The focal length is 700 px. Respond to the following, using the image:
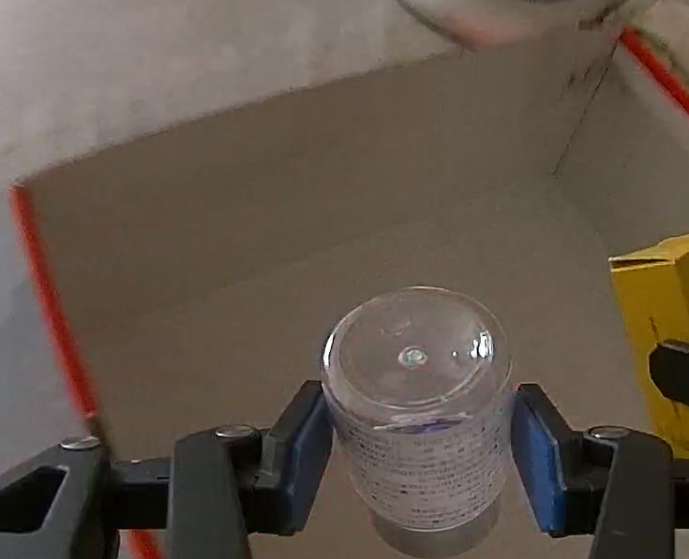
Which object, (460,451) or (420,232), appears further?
(420,232)

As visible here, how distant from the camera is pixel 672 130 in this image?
281mm

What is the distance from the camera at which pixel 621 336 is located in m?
0.32

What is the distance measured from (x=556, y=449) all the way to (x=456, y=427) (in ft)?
0.08

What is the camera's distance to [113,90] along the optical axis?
36.9 centimetres

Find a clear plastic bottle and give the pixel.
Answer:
[417, 413]

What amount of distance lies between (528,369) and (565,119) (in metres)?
0.13

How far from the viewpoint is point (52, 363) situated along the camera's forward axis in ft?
0.93

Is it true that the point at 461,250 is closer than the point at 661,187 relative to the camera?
No

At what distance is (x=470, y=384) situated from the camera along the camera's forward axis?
13.1 cm

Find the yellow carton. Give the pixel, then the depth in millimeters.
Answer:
(686, 319), 179 millimeters

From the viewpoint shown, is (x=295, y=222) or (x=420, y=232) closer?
(x=295, y=222)

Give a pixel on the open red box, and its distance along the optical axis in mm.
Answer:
[278, 263], 318 mm

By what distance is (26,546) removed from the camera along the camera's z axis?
71 mm

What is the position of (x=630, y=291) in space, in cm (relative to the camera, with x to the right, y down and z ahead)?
(8.4, 0.4, 19.6)

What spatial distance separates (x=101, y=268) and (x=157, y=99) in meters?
0.15

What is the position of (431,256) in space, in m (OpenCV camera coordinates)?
(0.042, -0.011, 0.335)

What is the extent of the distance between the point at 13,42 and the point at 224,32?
134mm

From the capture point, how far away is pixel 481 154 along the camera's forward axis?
32.5 cm

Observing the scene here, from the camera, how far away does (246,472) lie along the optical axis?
103 millimetres
